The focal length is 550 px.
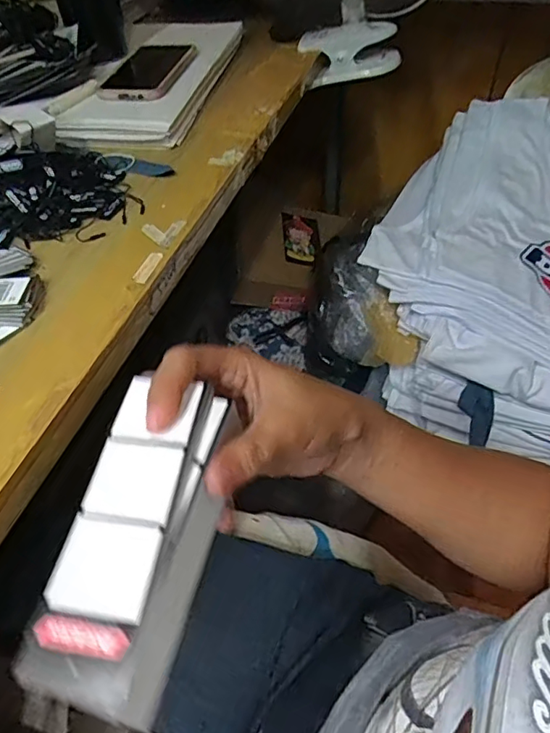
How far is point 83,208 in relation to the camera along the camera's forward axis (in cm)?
46.5

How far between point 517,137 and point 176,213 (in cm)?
64.8

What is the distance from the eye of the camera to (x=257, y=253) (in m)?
0.993

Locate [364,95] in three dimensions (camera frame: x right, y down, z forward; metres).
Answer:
(0.146, -0.444, 0.875)

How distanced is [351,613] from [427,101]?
3.231ft

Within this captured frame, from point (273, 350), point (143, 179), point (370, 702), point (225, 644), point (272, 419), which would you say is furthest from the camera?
point (273, 350)

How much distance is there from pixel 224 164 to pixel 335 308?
41.6 cm

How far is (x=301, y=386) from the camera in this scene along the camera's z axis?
271 millimetres

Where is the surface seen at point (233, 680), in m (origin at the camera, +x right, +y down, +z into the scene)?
(-0.031, 0.221, 0.407)

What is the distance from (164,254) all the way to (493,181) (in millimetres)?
596

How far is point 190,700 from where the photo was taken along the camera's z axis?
1.330ft

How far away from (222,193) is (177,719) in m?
0.429

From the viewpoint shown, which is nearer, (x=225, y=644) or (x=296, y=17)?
(x=225, y=644)

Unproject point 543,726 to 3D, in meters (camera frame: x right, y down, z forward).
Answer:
(0.093, 0.125, 0.210)

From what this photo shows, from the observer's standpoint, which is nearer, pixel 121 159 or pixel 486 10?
pixel 121 159

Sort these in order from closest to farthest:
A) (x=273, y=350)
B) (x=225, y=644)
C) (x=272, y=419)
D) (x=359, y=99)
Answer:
(x=272, y=419) → (x=225, y=644) → (x=359, y=99) → (x=273, y=350)

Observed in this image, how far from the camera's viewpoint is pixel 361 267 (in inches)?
30.79

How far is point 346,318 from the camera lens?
857 millimetres

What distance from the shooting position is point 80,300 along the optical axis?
1.293 feet

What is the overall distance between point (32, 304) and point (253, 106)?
0.371 metres

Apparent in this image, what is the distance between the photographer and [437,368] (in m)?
0.764

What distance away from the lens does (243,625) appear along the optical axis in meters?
0.431

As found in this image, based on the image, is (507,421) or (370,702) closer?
(370,702)
